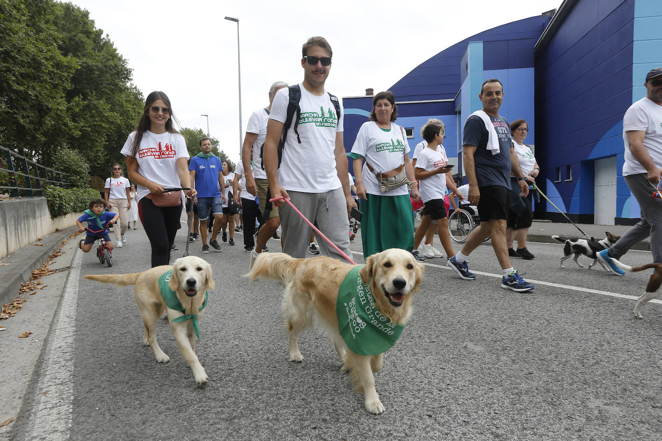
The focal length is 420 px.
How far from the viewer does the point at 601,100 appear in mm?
14406

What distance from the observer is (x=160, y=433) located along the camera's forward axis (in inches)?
81.4

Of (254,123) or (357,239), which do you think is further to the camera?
(357,239)

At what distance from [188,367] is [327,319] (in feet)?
3.58

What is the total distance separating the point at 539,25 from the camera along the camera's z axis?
22.6m

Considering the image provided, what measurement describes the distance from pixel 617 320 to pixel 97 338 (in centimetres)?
441

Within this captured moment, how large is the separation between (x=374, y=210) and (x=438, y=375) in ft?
8.34

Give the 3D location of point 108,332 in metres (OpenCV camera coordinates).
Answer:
(-1.92, 0.97, 3.63)

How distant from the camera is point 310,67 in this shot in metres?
3.32

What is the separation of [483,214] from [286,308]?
2980 mm

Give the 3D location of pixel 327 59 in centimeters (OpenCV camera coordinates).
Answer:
(-3, -127, 332)

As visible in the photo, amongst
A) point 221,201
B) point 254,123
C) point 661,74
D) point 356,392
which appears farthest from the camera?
point 221,201

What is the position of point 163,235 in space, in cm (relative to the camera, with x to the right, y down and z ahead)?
(-151, 13, 378)

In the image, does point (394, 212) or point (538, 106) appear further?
point (538, 106)

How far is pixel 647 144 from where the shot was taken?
4.26 m

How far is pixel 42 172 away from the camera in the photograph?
15.0m

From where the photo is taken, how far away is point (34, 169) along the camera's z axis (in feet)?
37.9

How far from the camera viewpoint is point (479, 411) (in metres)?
2.20

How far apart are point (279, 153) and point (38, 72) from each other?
17570mm

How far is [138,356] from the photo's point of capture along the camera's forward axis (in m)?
3.09

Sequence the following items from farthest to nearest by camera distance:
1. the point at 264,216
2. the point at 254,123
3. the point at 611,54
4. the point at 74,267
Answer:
the point at 611,54 > the point at 74,267 > the point at 254,123 > the point at 264,216

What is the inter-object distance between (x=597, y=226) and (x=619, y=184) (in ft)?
4.71

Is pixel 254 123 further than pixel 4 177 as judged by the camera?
No
